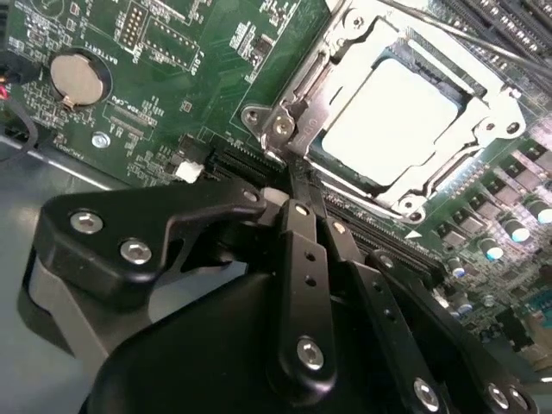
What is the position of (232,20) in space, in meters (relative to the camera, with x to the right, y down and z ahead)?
(-0.015, -0.067, 0.123)

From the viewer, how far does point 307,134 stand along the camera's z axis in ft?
0.458

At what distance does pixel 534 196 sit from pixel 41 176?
0.734 ft

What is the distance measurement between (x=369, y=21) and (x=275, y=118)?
0.159 feet

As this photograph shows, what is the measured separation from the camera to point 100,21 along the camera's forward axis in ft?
0.412

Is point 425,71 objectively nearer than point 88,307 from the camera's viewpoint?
No

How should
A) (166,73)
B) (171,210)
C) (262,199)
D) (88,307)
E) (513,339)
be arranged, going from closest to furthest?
(88,307), (171,210), (262,199), (166,73), (513,339)

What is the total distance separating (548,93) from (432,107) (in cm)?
4.7

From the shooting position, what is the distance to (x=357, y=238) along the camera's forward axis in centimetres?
17.8

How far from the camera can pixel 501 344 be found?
0.210 metres

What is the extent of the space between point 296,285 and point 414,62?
0.098 meters

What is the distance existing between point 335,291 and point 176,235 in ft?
0.160

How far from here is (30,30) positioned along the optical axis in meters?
0.128

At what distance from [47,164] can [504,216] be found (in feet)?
0.713

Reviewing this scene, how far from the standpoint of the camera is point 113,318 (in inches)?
2.60

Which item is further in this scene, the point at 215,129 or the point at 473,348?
the point at 215,129

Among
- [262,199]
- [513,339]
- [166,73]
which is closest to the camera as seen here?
[262,199]

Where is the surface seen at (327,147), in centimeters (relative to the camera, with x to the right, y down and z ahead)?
(2.2, -2.4, 14.2)

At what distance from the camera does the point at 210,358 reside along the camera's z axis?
61 mm

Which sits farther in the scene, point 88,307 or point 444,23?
point 444,23

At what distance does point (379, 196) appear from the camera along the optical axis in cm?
15.7

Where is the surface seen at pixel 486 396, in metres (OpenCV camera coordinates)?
(0.047, 0.042, 0.075)

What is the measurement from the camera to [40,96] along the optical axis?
0.143m
